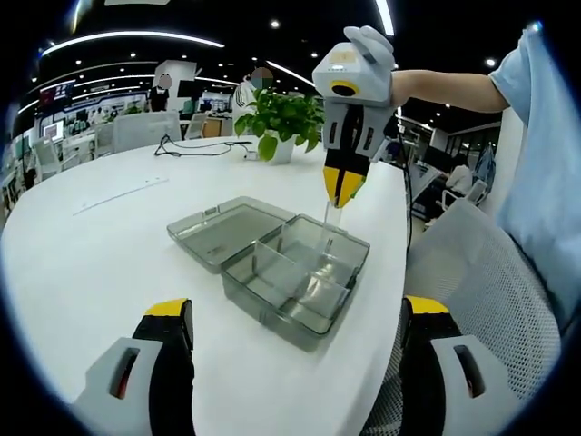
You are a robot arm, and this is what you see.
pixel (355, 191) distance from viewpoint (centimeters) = 21.1
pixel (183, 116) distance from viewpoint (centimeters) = 277.0
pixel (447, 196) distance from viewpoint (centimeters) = 207.6
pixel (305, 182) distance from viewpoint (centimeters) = 58.8
